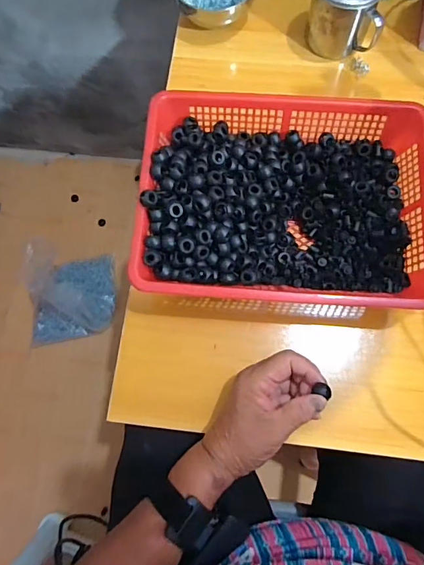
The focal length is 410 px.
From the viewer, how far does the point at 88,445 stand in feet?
2.89

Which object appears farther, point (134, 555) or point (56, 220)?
point (56, 220)

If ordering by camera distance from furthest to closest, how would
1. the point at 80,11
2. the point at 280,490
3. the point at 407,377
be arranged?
the point at 280,490 > the point at 80,11 > the point at 407,377

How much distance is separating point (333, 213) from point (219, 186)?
0.13m

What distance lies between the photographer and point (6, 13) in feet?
2.20

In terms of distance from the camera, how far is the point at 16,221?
3.383 ft

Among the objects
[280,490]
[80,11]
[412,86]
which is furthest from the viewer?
[280,490]

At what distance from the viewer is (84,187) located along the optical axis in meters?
1.05

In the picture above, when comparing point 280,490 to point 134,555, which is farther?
point 280,490

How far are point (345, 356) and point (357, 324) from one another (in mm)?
38

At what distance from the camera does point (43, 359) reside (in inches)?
36.95

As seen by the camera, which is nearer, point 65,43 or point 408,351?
point 408,351

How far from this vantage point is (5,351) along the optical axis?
96.4cm

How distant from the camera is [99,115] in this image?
0.92 m

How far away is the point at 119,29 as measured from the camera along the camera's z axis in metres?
0.70

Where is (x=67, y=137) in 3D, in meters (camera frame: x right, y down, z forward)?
(-0.364, -0.367, 1.041)

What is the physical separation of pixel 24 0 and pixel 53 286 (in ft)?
1.68

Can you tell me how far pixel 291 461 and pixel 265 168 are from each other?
0.67 m

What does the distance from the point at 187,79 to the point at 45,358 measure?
68.3 cm

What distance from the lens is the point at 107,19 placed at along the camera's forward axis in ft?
2.22

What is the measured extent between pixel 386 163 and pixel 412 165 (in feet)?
0.09

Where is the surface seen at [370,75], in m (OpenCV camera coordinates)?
(0.208, -0.272, 0.528)

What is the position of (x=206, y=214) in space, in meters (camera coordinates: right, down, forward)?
(-0.006, -0.068, 0.413)
